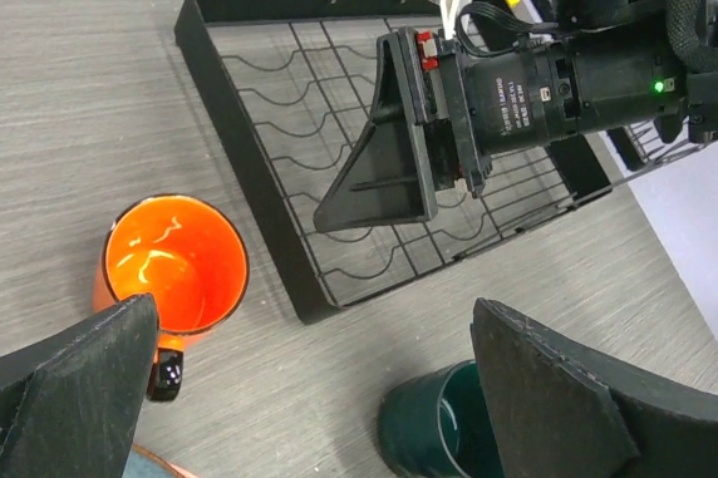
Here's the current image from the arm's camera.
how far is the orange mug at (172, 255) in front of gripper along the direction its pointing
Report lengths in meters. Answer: approximately 0.163 m
